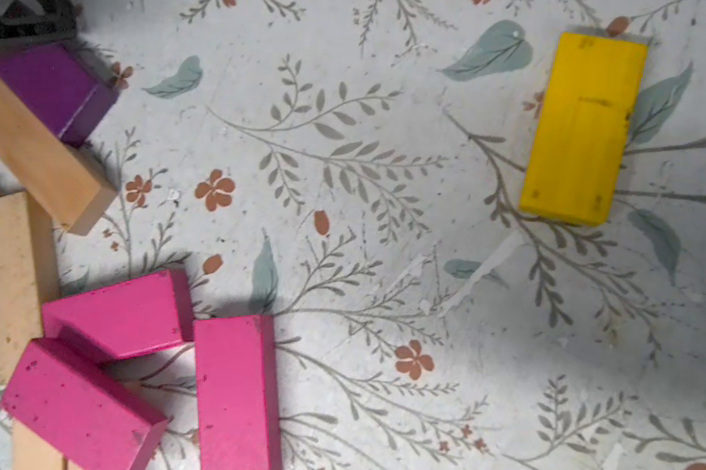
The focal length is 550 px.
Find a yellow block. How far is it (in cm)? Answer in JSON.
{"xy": [582, 131], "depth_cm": 19.1}
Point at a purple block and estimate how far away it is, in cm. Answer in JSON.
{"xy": [58, 88], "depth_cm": 23.5}
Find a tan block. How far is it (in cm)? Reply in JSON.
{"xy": [40, 155], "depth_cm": 23.5}
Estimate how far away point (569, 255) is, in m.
0.20
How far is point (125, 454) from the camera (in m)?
0.20
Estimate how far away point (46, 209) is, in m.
0.23
